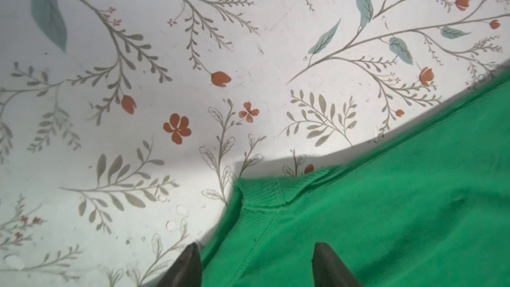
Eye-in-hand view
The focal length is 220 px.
the green cloth near (455, 219) lateral side = right
